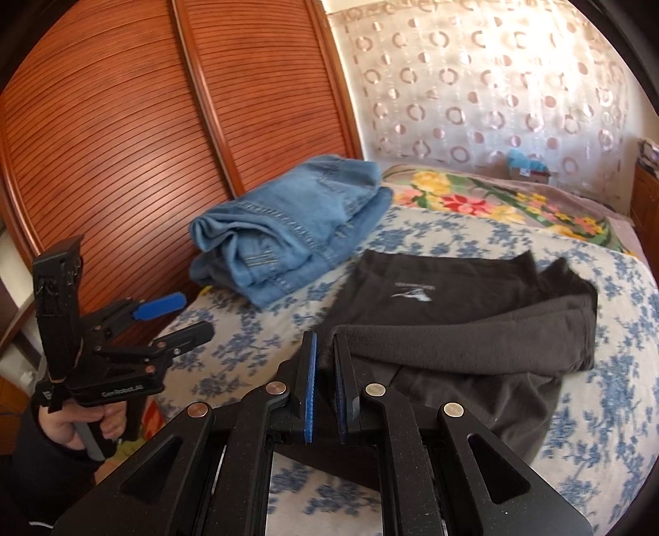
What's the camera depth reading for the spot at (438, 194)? 102.8 cm
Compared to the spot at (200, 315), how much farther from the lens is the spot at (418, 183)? 79.0 cm
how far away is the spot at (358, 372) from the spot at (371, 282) 20.5 cm
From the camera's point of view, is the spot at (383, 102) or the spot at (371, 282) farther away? the spot at (383, 102)
